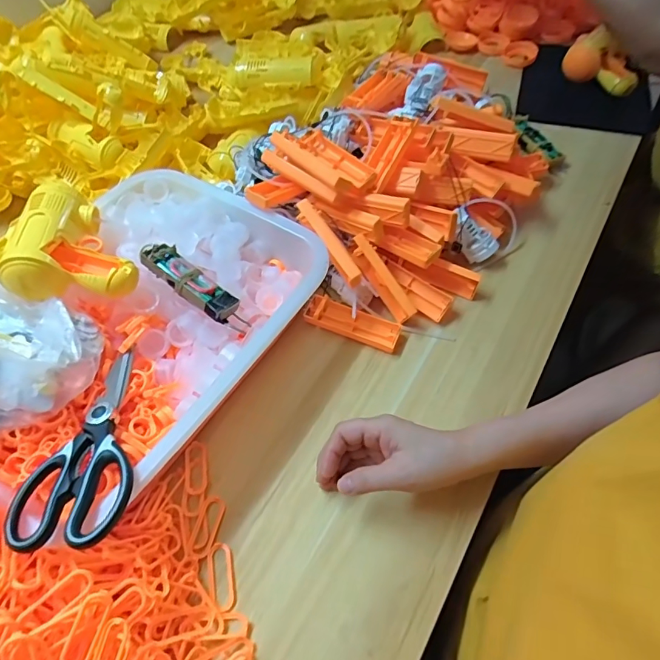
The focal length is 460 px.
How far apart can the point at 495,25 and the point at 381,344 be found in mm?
726

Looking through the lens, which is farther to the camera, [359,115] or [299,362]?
[359,115]

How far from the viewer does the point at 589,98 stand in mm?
749

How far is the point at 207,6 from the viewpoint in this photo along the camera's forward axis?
0.893 m

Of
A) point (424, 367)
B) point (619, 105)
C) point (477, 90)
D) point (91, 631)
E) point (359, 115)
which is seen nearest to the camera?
point (91, 631)

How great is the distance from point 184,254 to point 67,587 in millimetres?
318

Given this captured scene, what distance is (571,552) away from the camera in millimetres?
283

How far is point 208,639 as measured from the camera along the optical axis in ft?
1.214

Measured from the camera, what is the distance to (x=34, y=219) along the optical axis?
1.447 ft

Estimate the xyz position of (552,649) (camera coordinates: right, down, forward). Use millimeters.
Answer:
(125, 179, 258)

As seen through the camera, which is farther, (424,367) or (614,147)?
(614,147)

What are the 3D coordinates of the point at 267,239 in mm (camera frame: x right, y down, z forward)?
(-72, -106, 536)

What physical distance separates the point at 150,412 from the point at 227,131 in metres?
0.468

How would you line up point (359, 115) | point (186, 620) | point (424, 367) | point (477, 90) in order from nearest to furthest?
point (186, 620), point (424, 367), point (359, 115), point (477, 90)

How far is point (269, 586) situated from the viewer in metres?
0.398

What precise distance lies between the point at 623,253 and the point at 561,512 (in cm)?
62.8

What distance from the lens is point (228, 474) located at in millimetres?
455

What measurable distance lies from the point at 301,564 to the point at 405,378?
213 mm

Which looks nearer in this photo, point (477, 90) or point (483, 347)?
point (483, 347)

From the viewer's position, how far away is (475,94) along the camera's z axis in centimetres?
65.5

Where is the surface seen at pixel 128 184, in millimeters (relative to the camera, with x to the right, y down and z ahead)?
(-245, -177, 559)

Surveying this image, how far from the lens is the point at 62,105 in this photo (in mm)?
631

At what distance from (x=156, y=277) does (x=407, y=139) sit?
1.088 feet
